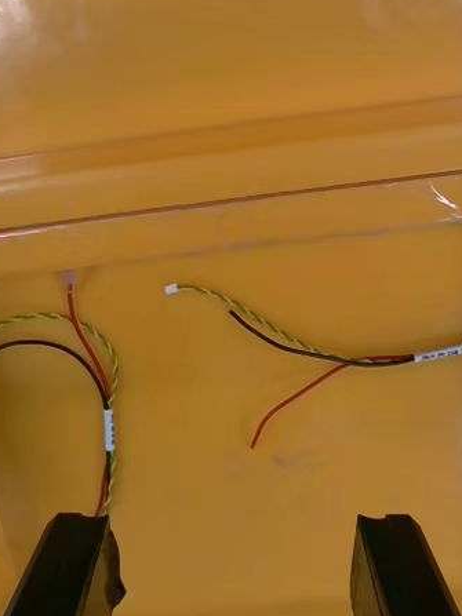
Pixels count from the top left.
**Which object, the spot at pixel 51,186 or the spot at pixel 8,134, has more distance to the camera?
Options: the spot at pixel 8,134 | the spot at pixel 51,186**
the spot at pixel 8,134

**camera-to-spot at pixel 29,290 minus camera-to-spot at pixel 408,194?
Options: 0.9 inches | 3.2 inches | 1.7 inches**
3.2 inches

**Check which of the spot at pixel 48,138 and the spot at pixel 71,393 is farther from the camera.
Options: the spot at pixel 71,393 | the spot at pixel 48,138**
the spot at pixel 71,393

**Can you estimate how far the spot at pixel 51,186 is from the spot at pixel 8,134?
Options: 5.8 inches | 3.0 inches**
3.0 inches

